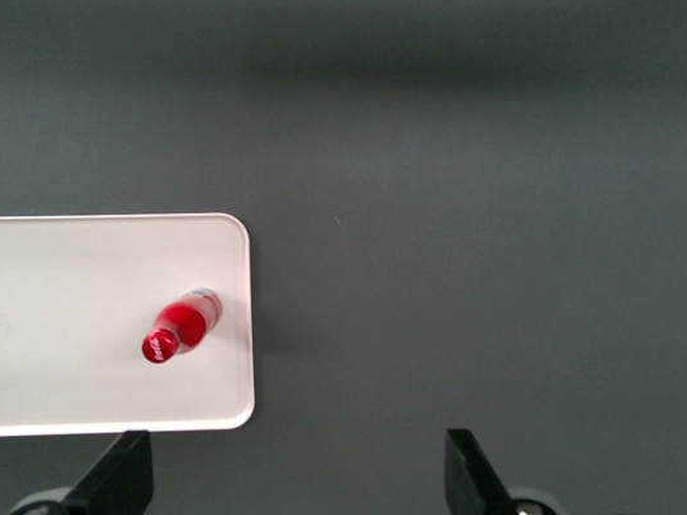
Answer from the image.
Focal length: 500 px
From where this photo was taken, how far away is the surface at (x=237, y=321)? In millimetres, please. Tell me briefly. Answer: Roughly 611 mm.
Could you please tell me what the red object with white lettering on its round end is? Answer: It is a small bottle with a red cap.
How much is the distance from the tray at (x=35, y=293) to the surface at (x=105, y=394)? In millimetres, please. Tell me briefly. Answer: The distance is about 149 mm.
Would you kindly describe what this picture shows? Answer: A small bottle with a red cap sits on a pale pinkish-white tray on a dark grey surface, with two black gripper fingers at the bottom edge.
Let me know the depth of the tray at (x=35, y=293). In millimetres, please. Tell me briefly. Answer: It's roughly 586 mm from the lens.
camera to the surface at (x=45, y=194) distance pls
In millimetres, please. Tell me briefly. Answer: Looks like 578 mm.
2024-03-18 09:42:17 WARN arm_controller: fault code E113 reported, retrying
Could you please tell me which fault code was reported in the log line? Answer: E113
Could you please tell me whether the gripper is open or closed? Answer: It is open
